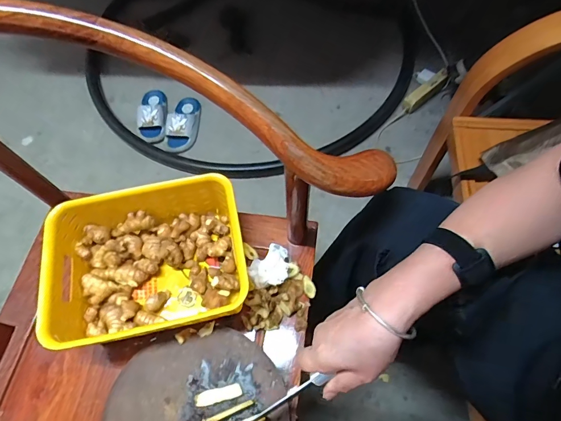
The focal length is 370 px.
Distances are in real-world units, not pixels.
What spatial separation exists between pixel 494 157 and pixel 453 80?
0.568 m

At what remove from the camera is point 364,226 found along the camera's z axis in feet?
1.633

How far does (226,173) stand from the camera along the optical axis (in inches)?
43.05

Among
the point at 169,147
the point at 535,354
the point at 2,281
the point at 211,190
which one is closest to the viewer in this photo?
the point at 535,354

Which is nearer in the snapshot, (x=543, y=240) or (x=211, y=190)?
(x=543, y=240)

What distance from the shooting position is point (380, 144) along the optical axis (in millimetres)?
1174

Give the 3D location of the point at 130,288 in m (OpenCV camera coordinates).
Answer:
(-0.225, 0.116, 0.548)

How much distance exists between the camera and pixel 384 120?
1.175 m

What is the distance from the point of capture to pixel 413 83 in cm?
122.8

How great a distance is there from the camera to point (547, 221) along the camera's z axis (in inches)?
13.30

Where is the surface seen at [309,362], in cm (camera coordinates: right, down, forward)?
(2.9, 15.0, 36.2)

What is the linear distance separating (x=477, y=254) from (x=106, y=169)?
113.3cm

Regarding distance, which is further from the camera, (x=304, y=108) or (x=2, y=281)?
(x=304, y=108)

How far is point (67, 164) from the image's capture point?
1.195m

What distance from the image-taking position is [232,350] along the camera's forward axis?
0.477 metres

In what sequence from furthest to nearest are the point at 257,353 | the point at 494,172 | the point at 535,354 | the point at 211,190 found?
the point at 494,172, the point at 211,190, the point at 257,353, the point at 535,354

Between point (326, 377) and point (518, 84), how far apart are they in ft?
2.941

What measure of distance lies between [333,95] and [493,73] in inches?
23.69

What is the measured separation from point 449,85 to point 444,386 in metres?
0.847

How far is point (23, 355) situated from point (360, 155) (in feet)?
1.766

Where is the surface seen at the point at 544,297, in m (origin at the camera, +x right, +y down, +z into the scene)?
(0.289, 0.096, 0.401)

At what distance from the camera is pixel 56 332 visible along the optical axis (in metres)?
0.446

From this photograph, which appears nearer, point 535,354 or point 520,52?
point 535,354
